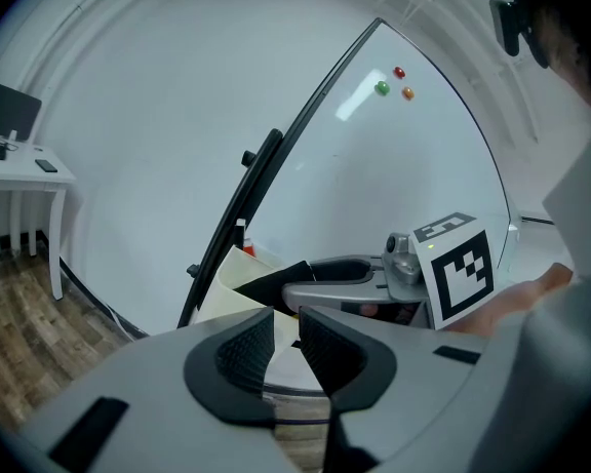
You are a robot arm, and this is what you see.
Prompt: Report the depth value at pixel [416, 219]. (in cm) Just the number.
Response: 28.2

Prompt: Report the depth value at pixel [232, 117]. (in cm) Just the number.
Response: 19.6

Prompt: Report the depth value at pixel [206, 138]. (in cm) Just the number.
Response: 19.6

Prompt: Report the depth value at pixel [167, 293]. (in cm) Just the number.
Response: 22.8

